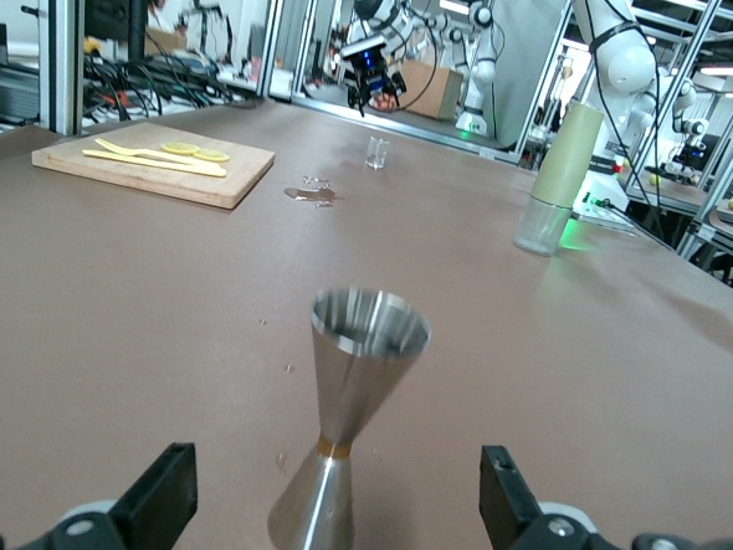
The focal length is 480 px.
What's the range from the camera to the spot at 341,343?
A) 24.3 cm
B) 17.1 cm
B
From where this photo was taken, how far away is the spot at 683,273?
A) 164.2 cm
B) 90.0 cm
B
In three-dimensional space, how far apart are the spot at 683,273 and the spot at 519,381?
A) 69.9 cm
B) 104.1 cm
C) 47.0 cm
D) 154.9 cm
A
Is the spot at 309,139 or is the spot at 87,166 the farther one from the camera?
A) the spot at 87,166
B) the spot at 309,139
B
Along the viewing direction, how far away is the spot at 113,20?
A) 31.7 cm
B) 256.9 cm
C) 63.6 cm
D) 127.8 cm
D
I want to know how far the spot at 87,166 is from the spot at 497,494.
A) 20.9 cm
B) 61.3 cm
C) 35.8 cm
B
Quick check: how far is the spot at 341,343 from the spot at 309,139?
A) 207.5 cm
B) 116.0 cm
B
